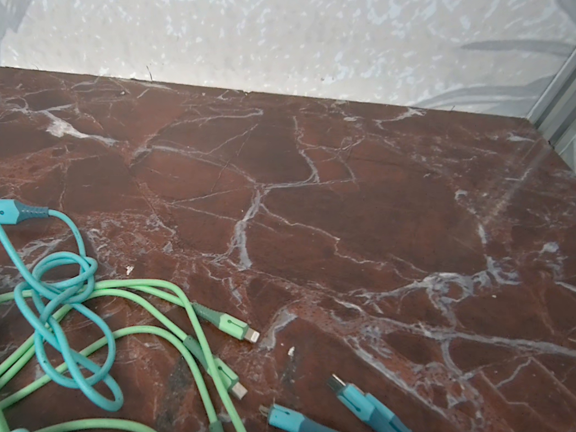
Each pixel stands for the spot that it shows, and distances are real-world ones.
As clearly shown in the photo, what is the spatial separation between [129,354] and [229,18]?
0.341 metres

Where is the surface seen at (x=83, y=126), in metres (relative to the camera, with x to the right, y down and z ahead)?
(-0.177, -0.075, 0.302)

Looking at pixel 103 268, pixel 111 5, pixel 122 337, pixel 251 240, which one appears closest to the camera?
pixel 122 337

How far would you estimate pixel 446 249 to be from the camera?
0.936 feet

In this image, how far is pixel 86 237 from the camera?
0.216 meters

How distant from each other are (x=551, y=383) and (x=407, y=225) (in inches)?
4.44

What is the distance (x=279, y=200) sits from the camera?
0.285 meters

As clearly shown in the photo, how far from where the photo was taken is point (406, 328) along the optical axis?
228mm

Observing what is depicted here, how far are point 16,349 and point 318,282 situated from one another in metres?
0.173

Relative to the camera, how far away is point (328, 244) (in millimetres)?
263

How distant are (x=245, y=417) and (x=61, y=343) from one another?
0.090m

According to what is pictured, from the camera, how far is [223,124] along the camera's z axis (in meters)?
0.346

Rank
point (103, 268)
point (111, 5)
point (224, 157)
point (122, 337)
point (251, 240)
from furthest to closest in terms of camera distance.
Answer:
point (111, 5)
point (224, 157)
point (251, 240)
point (103, 268)
point (122, 337)

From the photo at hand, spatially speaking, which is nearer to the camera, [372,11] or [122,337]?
[122,337]

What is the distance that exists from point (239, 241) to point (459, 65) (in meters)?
0.330

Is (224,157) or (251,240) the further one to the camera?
(224,157)

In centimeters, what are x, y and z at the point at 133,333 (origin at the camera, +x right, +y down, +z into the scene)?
(-8.0, 5.7, 17.8)

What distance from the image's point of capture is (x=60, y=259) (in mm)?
185

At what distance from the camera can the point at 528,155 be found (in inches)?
15.84

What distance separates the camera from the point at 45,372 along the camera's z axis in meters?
0.145

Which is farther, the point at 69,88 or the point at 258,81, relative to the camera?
the point at 258,81

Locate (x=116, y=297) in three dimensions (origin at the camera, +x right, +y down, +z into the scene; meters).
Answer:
(-0.096, 0.043, 0.192)

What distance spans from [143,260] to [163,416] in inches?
3.63
